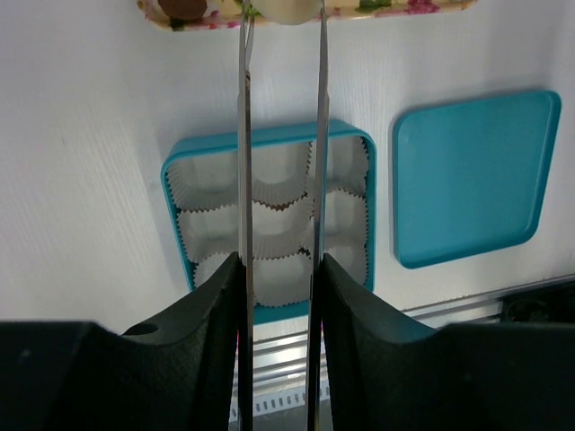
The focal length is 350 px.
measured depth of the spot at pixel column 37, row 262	35.0 centimeters
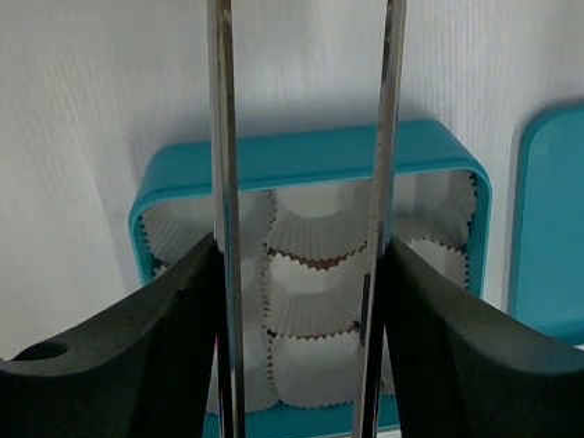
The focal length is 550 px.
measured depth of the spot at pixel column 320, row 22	27.9 centimeters
